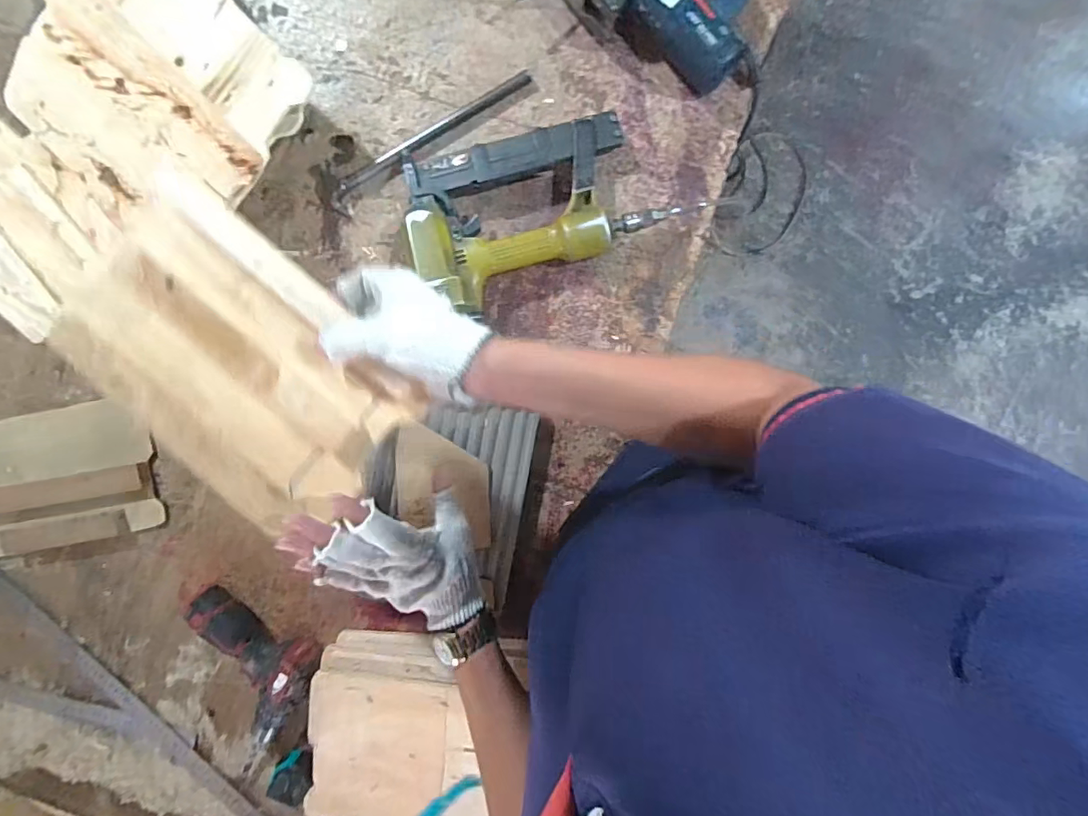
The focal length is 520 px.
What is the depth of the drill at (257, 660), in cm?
70.9
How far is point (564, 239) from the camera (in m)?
0.612
